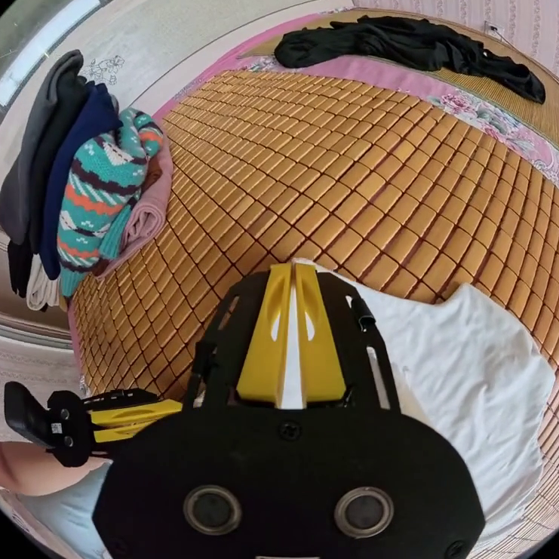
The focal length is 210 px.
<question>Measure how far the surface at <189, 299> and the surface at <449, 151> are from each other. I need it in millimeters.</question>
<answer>Estimated: 404 millimetres.</answer>
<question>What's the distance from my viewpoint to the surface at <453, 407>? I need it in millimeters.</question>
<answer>I'd estimate 135 millimetres.</answer>
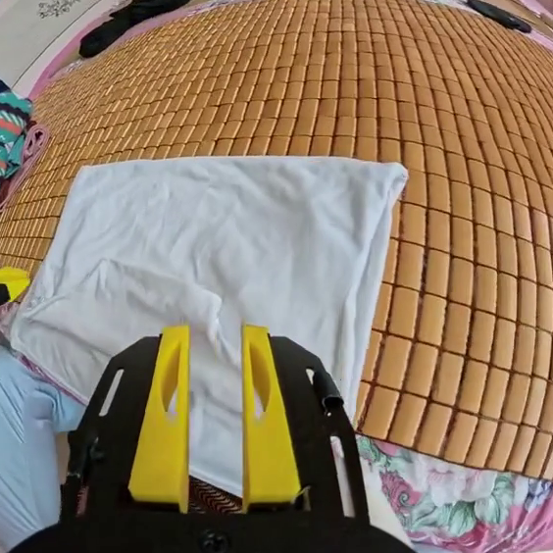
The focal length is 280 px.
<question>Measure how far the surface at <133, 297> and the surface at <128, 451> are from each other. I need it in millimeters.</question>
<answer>Estimated: 226 millimetres.</answer>
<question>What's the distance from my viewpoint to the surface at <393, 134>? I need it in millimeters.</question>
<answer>I'd estimate 262 millimetres.</answer>
